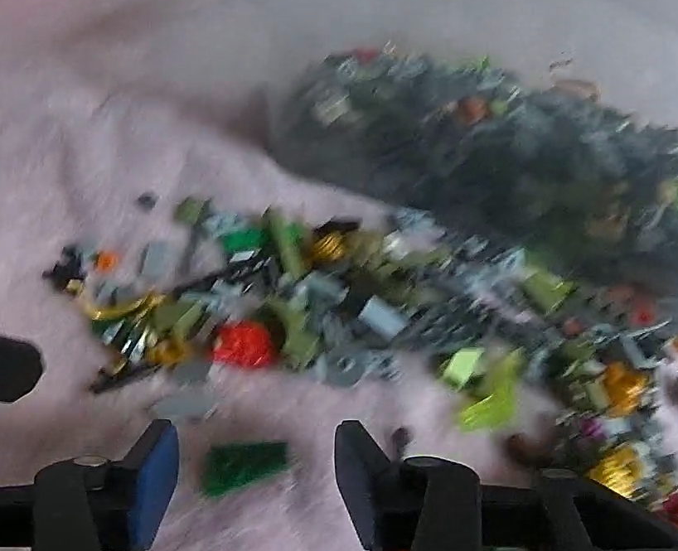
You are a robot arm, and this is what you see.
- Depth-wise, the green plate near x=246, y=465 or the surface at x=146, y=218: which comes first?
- The green plate near x=246, y=465 sits closer.
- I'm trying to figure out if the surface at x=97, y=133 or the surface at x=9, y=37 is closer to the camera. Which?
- The surface at x=97, y=133 is the nearer one.
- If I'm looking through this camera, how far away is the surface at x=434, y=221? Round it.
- It's 27 centimeters away.
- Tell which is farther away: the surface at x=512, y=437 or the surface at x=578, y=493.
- Looks like the surface at x=512, y=437.
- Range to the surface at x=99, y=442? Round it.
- Approximately 18 centimeters.
